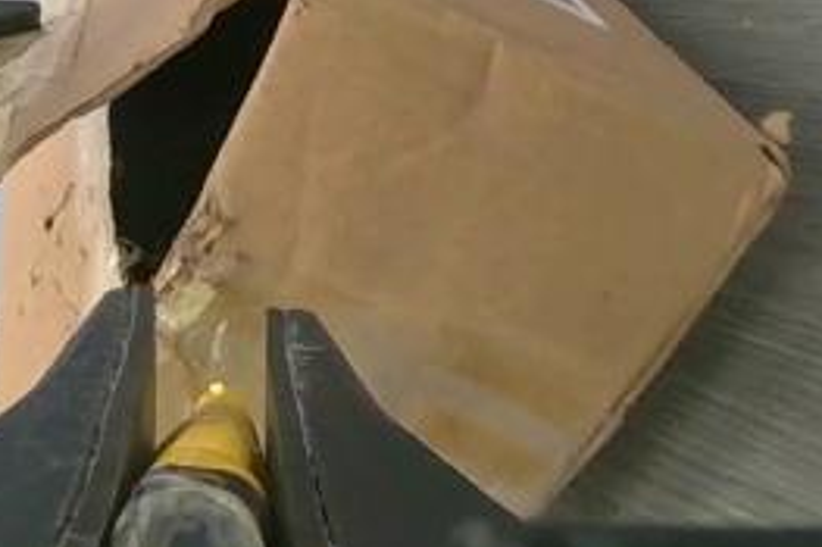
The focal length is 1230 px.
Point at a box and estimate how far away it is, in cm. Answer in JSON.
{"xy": [323, 82], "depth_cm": 20.9}
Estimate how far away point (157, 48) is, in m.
0.22
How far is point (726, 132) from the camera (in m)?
0.23
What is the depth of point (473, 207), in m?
0.23
